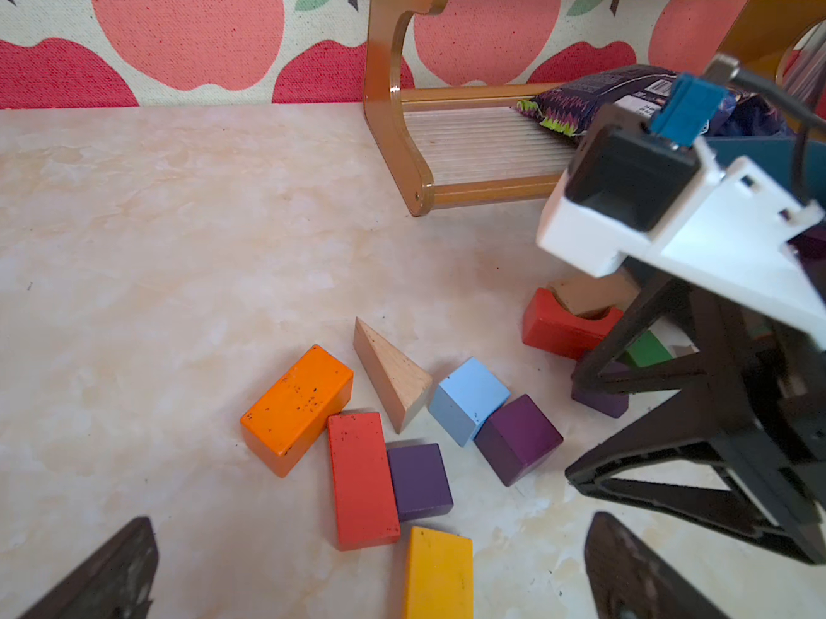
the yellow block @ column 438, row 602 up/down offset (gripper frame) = Down 10.7 cm
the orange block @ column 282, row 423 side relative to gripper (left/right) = Left
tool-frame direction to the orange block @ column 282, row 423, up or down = Down
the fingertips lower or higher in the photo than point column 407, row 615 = Higher
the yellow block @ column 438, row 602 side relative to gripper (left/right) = Right
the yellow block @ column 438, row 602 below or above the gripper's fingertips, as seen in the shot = Below
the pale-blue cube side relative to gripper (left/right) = Right
